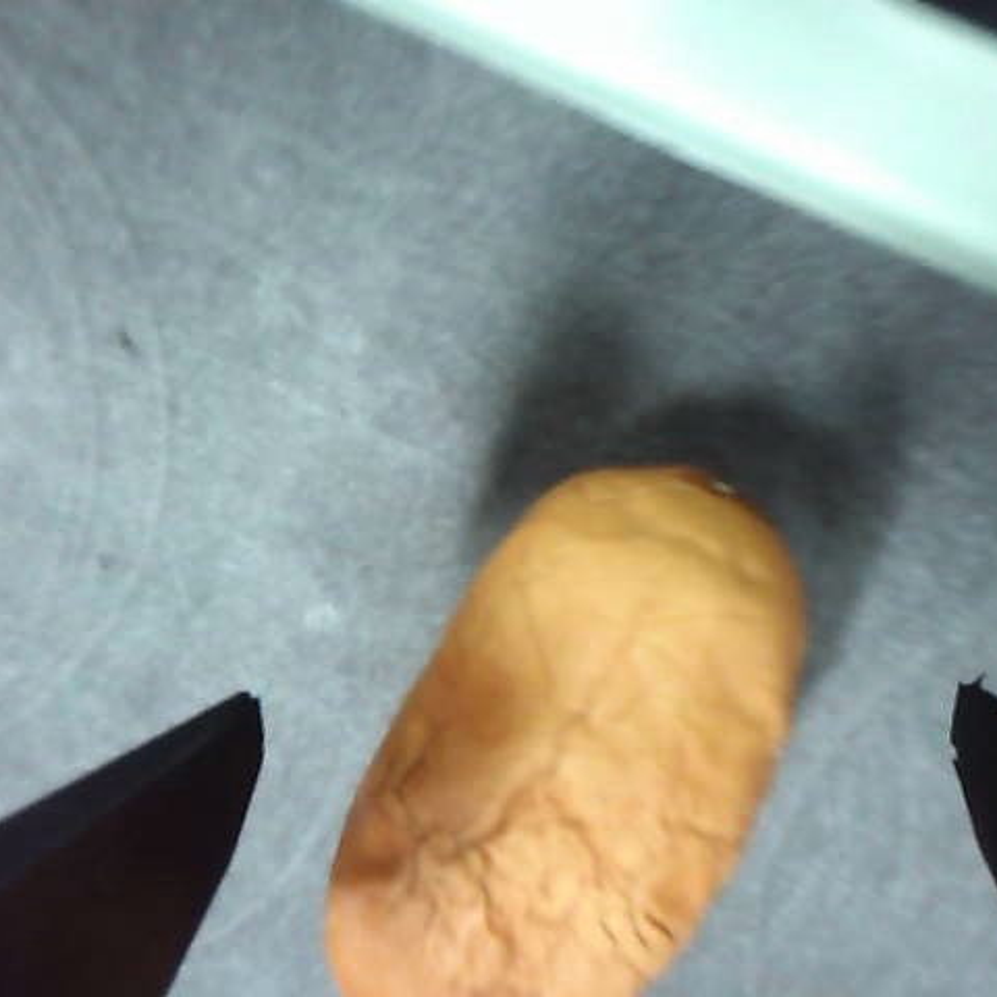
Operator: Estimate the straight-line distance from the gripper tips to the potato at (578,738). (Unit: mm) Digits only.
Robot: 11
